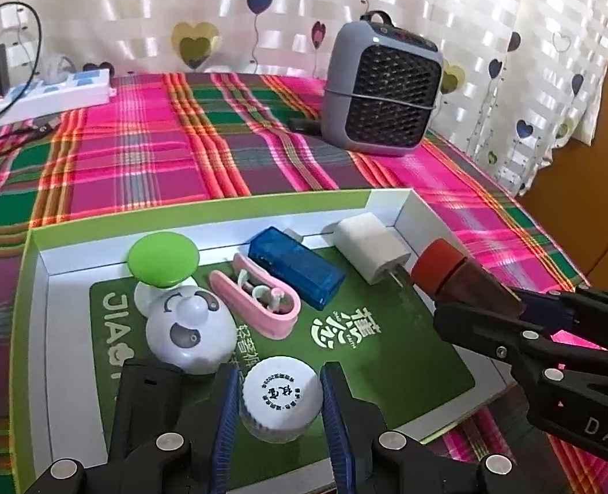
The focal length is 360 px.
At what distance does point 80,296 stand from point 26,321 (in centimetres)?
4.1

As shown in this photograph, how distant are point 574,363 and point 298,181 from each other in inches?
9.10

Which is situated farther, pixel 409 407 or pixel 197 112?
pixel 197 112

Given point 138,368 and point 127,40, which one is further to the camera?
point 127,40

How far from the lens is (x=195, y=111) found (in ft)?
1.141

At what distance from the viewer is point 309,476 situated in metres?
0.121

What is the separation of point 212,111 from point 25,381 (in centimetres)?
32.6

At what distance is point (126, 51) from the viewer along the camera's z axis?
390 mm

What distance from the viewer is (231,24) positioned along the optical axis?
0.426m

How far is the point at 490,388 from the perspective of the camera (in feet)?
0.565

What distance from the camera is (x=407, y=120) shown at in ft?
1.058

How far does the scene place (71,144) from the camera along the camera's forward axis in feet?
0.848

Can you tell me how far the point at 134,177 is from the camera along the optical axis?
239mm

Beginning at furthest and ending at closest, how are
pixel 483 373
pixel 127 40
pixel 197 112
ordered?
pixel 127 40 → pixel 197 112 → pixel 483 373

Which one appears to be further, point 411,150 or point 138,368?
point 411,150

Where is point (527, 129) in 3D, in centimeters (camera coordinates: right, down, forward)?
(56.8, -30.9, 73.8)

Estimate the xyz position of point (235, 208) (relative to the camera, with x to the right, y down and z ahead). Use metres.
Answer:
(-0.037, -0.021, 0.188)

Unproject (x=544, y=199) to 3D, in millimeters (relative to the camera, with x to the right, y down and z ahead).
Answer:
(713, -156, 870)

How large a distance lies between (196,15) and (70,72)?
189 mm

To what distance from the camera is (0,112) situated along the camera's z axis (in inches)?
10.18

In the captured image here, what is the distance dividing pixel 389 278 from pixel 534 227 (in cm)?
25.3

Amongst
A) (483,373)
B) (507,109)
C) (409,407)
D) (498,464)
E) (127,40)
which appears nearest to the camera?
(498,464)

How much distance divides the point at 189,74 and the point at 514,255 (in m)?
0.460
